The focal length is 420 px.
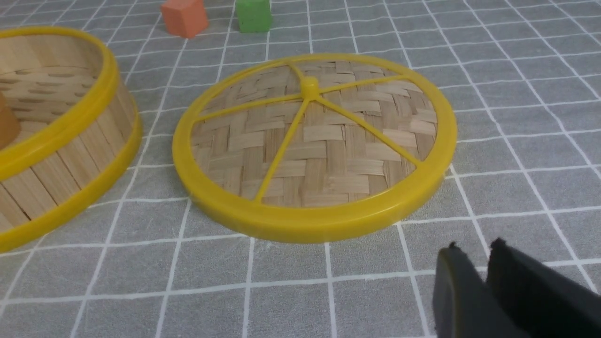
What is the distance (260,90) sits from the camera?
35.4 cm

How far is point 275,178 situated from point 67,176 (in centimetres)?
14.3

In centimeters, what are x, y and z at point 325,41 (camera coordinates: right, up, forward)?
(1.7, 15.0, 47.2)

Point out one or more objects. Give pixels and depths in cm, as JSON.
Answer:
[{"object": "basket", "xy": [60, 136], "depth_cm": 28.0}, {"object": "lid", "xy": [310, 140], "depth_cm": 30.2}]

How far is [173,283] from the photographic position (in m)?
0.261

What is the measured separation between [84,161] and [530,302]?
29.9 centimetres

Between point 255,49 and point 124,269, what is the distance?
28.8cm

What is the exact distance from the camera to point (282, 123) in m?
0.317

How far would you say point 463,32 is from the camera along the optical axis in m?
0.459

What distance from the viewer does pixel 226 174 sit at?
29.7 cm

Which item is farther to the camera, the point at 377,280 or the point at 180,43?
the point at 180,43

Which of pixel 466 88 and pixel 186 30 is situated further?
pixel 186 30

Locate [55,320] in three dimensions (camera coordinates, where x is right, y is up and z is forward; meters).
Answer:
(-0.148, -0.084, 0.249)

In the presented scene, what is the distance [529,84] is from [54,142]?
38.1 centimetres

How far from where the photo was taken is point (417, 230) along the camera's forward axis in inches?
10.85

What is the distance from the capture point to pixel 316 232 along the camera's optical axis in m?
0.266

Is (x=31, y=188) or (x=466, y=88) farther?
(x=466, y=88)

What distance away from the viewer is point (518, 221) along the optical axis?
0.900ft
